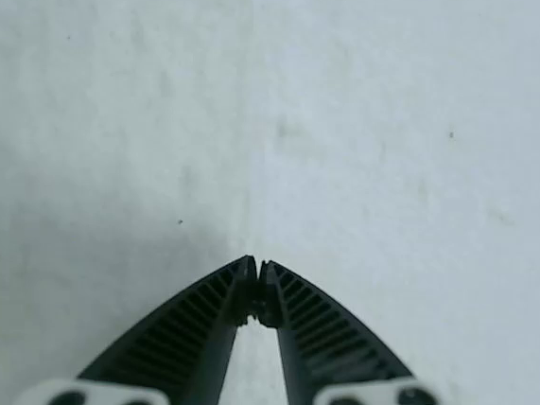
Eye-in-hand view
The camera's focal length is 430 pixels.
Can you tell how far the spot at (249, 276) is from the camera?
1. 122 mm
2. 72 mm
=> 1
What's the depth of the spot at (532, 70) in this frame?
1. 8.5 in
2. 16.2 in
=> 1
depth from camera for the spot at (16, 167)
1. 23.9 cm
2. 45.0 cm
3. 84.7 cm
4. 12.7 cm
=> 4
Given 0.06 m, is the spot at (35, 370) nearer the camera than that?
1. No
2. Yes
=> 1
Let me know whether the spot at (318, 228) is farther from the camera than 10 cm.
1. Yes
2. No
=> 1
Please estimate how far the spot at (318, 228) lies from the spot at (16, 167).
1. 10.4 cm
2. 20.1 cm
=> 1
